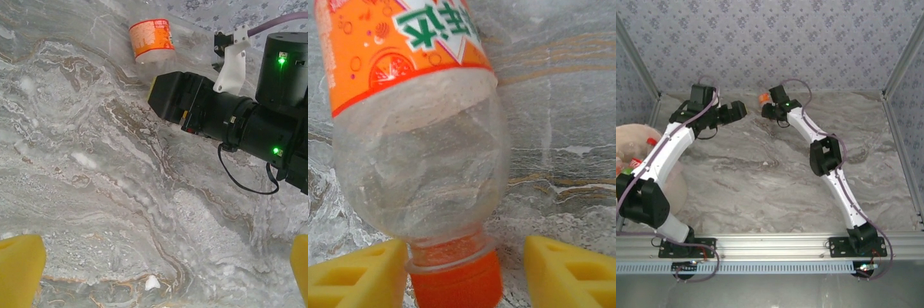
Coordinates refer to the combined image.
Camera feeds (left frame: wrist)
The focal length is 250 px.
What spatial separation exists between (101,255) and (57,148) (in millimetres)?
138

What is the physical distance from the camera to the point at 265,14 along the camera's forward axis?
46.3 cm

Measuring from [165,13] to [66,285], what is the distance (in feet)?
1.46

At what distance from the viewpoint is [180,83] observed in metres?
0.29

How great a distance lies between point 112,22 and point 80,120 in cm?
16.6

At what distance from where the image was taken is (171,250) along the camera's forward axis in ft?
1.13

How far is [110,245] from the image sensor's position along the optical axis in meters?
0.31

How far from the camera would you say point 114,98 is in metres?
0.35

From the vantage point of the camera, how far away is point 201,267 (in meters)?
0.36

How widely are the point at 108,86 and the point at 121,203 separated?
6.36 inches

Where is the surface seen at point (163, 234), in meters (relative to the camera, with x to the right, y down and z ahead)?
(0.013, 0.110, 0.344)

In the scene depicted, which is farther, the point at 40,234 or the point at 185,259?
the point at 185,259

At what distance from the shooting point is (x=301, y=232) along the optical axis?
1.583 feet

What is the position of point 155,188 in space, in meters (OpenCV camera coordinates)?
(0.002, 0.048, 0.354)

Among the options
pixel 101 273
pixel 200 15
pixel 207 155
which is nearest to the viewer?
pixel 101 273

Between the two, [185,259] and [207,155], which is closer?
[185,259]

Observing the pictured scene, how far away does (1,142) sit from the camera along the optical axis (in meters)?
0.28
